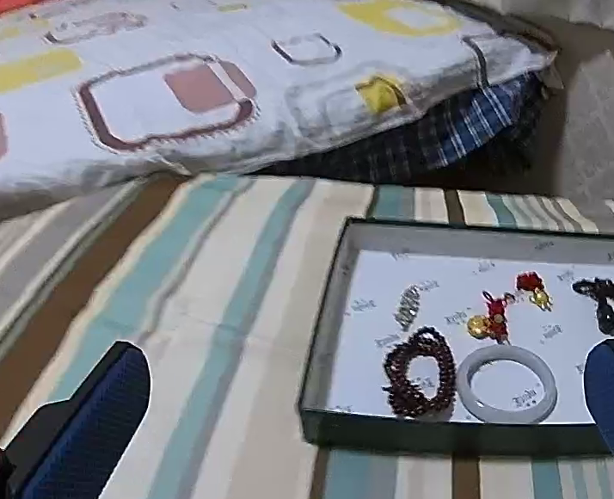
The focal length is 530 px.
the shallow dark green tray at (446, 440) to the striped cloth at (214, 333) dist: 191 mm
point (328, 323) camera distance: 385 mm
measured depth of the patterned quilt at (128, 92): 741 mm
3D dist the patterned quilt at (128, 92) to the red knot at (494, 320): 615 mm
